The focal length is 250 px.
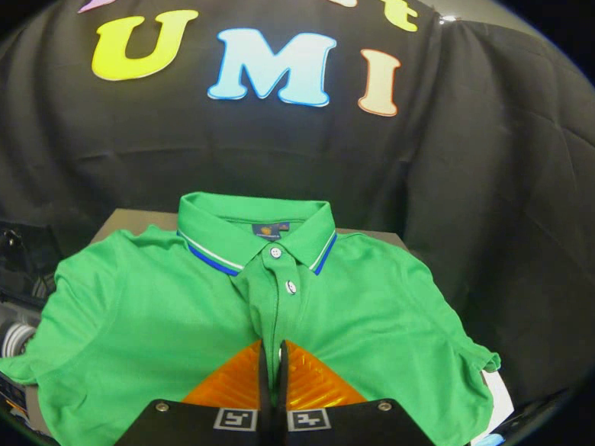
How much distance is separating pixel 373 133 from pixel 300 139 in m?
0.252

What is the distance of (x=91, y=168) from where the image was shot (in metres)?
0.548

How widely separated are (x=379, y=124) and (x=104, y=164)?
2.888ft

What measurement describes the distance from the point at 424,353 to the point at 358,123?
2.491 feet

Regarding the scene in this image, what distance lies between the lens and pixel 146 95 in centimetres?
52.2

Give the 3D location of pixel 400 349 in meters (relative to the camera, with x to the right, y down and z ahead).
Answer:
(0.082, 0.109, 0.158)

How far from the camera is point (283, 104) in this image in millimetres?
651

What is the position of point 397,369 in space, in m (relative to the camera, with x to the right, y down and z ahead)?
(0.076, 0.119, 0.140)

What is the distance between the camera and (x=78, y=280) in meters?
0.150

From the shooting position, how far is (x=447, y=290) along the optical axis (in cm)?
77.3

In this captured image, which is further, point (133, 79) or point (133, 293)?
point (133, 79)

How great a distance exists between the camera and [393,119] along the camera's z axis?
750mm

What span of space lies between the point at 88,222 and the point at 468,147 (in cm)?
129.8

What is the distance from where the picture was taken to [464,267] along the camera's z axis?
0.722 m

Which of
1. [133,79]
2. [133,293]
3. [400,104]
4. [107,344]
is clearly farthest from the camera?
[400,104]

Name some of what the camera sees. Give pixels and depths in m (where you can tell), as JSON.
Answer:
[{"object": "grey table", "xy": [133, 221], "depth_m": 0.253}, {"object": "small washing machine", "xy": [3, 337]}, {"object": "green polo shirt", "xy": [144, 329], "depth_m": 0.137}]

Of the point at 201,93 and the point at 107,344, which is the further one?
the point at 201,93

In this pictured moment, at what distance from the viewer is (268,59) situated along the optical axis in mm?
563
